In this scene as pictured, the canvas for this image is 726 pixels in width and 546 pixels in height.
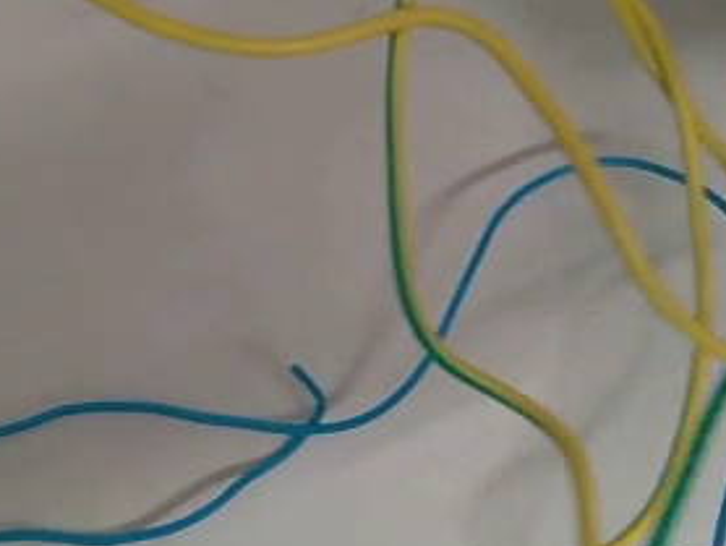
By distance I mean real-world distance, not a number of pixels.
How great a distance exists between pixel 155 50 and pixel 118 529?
94 millimetres

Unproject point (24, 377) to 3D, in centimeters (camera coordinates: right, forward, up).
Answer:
(-6.4, 19.0, -2.0)

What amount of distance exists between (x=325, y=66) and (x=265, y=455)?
0.079 meters

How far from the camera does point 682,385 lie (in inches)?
8.35

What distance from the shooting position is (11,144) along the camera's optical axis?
0.646 ft

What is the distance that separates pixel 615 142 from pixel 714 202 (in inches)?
0.95

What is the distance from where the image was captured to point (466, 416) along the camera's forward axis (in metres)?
0.204

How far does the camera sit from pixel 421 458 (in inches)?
7.91

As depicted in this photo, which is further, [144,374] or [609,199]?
[609,199]

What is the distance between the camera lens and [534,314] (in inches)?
8.24

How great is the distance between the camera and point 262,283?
201mm

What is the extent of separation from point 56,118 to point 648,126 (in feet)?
0.402

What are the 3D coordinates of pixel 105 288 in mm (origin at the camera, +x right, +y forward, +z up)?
(-50, 196, -3)

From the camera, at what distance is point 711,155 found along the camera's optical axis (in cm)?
22.2

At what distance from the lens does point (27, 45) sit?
200mm
